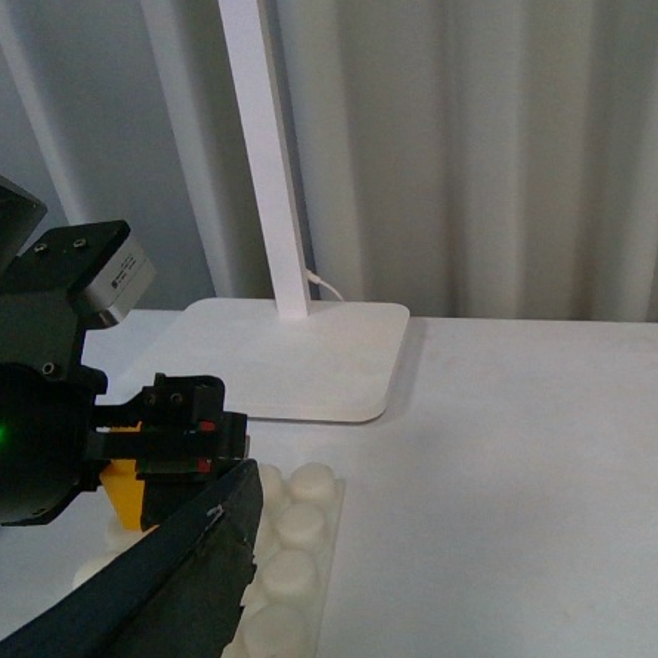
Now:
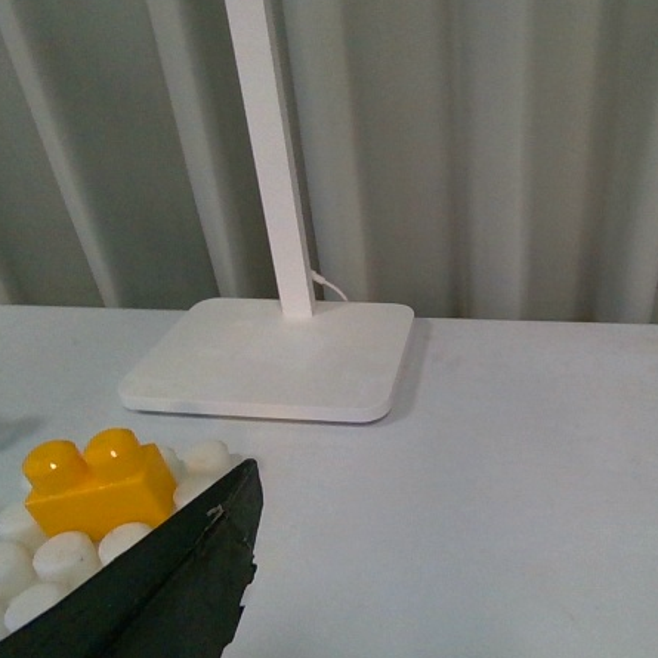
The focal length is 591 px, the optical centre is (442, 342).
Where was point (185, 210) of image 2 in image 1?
[180, 210]
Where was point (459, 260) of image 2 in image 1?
[455, 259]
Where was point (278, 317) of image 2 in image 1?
[274, 317]
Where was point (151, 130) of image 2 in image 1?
[146, 130]
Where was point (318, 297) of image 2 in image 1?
[314, 297]
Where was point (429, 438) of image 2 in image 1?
[426, 438]
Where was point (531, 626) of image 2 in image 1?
[528, 625]
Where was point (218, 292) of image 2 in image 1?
[213, 291]
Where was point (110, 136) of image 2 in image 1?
[104, 136]
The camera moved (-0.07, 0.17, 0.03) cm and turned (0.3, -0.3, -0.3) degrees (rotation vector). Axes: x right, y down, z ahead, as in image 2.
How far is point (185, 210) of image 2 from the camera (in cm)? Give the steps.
In image 1: (180, 210)
Lens distortion: small
Without the rotation = (180, 210) rotated by (-0.3, 0.3, 0.3) degrees = (185, 212)
Shift in y = 212 - 210 = 2 px, too small to triangulate
Estimated depth: about 60.8 cm
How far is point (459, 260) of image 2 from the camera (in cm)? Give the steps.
In image 1: (455, 259)
Lens distortion: small
Without the rotation = (455, 259) rotated by (-0.3, 0.3, 0.3) degrees = (459, 262)
Shift in y = 262 - 260 = 2 px, too small to triangulate
Estimated depth: about 60.7 cm
